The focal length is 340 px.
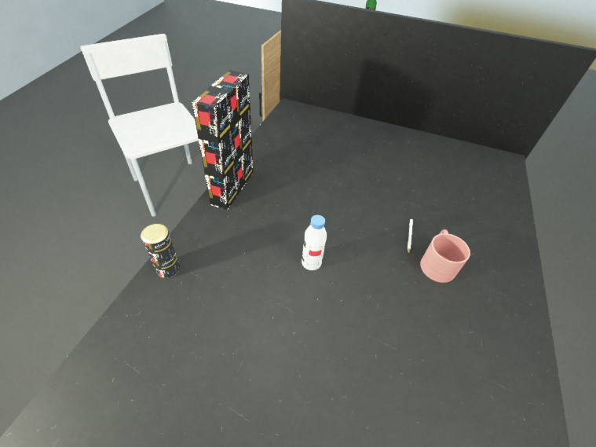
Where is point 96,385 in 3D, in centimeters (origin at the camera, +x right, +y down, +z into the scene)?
(-36.8, 29.6, 61.4)

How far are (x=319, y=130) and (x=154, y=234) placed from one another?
0.745 m

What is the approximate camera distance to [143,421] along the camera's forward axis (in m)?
0.580

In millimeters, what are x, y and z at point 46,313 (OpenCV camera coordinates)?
(-1213, 432, 1619)

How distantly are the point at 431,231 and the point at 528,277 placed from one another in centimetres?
24.9

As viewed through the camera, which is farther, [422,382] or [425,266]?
[425,266]

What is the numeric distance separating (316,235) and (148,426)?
466 millimetres

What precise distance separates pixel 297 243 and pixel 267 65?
1.618 metres

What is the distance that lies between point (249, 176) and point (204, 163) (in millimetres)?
205

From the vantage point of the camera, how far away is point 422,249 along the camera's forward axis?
880mm

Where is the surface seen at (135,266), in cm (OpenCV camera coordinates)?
(-88.2, 23.4, 182.7)

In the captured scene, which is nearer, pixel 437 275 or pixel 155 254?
pixel 155 254

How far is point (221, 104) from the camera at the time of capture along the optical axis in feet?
2.405

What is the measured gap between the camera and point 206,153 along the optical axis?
2.647ft

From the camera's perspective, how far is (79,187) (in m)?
2.211

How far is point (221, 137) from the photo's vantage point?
0.774 m

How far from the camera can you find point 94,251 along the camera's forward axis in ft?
6.156

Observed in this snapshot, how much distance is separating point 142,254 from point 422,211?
154.1 centimetres

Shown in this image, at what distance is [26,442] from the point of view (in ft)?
1.801

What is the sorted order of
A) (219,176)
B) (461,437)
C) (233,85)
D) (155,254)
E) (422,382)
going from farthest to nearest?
(219,176) → (233,85) → (155,254) → (422,382) → (461,437)

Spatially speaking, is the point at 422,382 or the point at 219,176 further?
the point at 219,176

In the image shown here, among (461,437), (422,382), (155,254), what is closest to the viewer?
(461,437)

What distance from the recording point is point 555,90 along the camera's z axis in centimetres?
103.7
